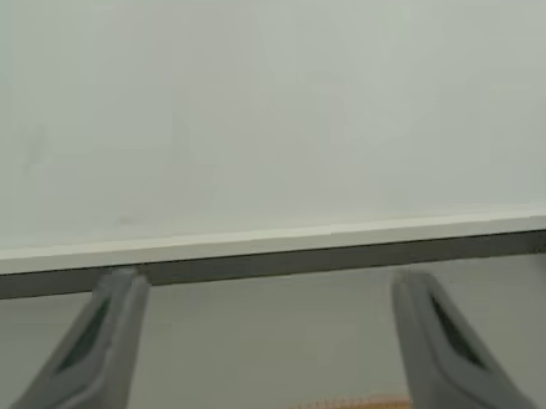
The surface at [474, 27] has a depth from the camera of 59.8 centimeters.
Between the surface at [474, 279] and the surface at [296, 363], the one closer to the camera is the surface at [296, 363].
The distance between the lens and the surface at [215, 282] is 72.5 centimeters.
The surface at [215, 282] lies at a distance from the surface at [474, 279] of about 32.1 centimeters.
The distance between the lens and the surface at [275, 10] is 55.2 centimeters.
